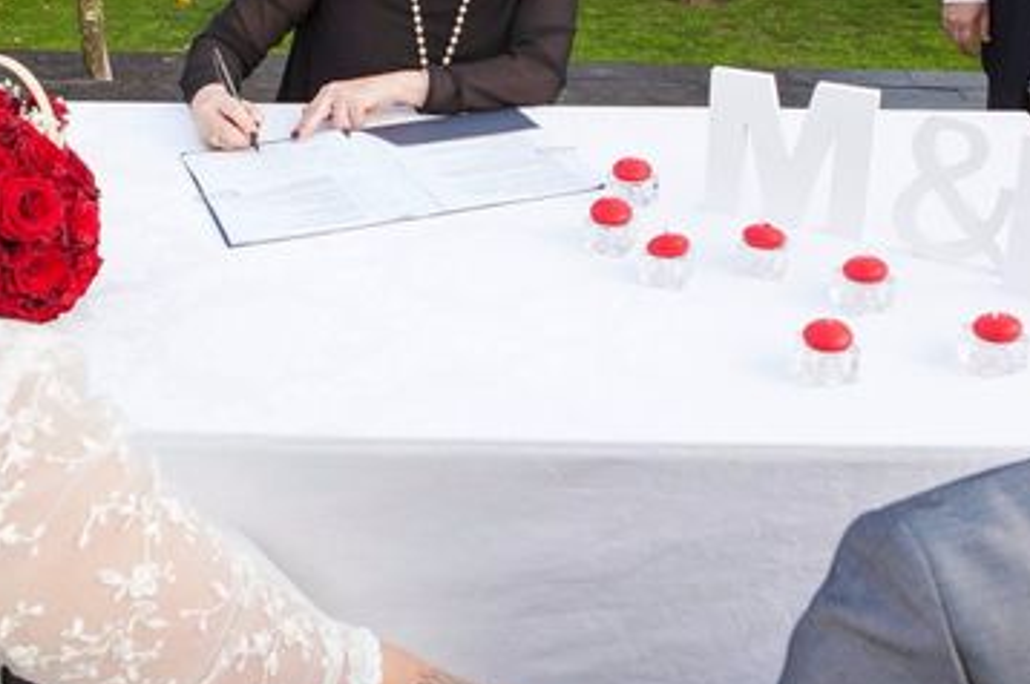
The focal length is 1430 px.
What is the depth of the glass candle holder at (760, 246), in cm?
210.5
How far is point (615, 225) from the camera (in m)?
2.164
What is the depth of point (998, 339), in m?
1.850
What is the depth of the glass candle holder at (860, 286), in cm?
200.6
